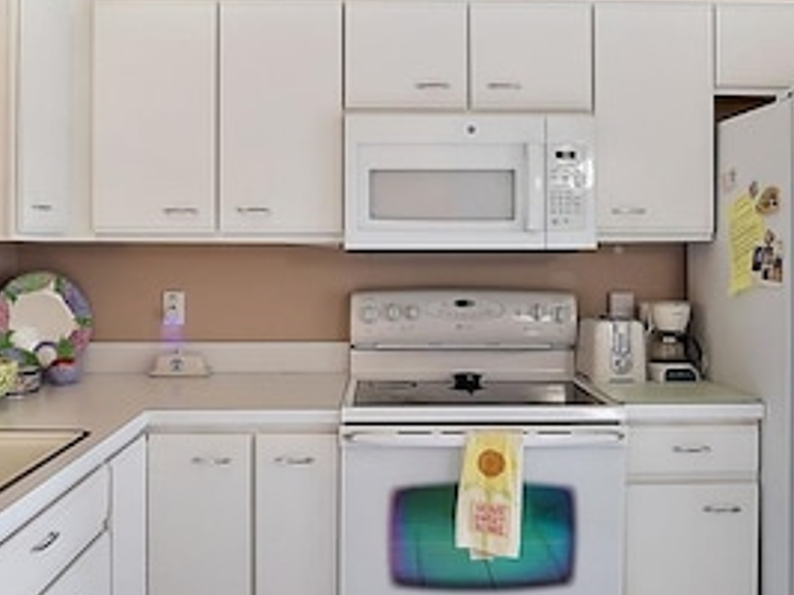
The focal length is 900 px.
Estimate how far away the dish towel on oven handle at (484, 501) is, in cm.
242.8
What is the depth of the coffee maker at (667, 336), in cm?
305.3
